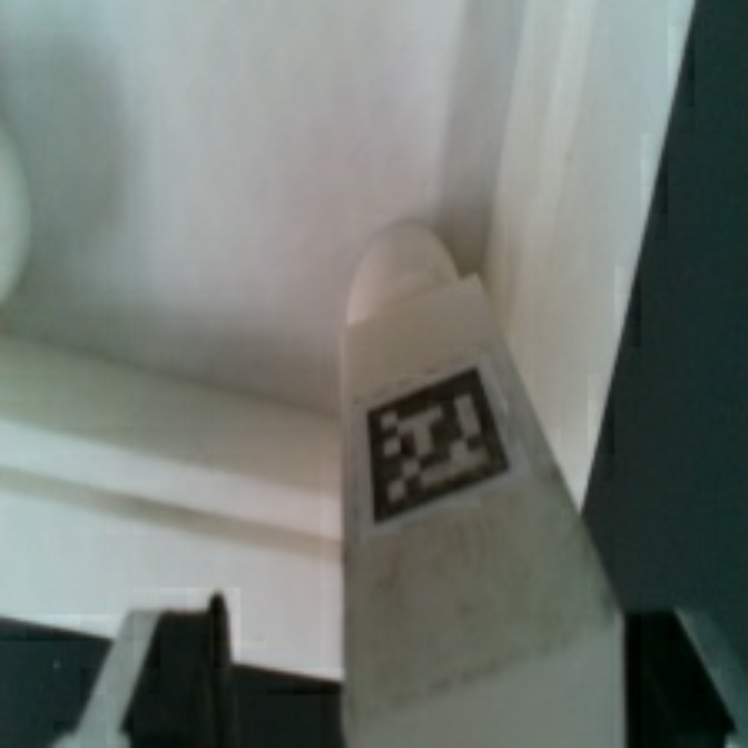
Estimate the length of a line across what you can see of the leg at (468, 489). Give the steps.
Actual size ≈ 3.3 cm
Edge pixels: (342, 491), (565, 488)
Apparent size = √((565 − 342)² + (491 − 488)²) = 223 px
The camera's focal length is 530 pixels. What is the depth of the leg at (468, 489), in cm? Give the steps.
Depth = focal length × actual size ÷ apparent size = 530 × 3.3 ÷ 223 = 7.8 cm
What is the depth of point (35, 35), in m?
0.128
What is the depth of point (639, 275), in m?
0.151
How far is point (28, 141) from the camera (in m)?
0.133
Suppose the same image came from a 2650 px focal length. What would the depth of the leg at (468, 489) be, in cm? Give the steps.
Depth = focal length × actual size ÷ apparent size = 2650 × 3.3 ÷ 223 = 39.2 cm
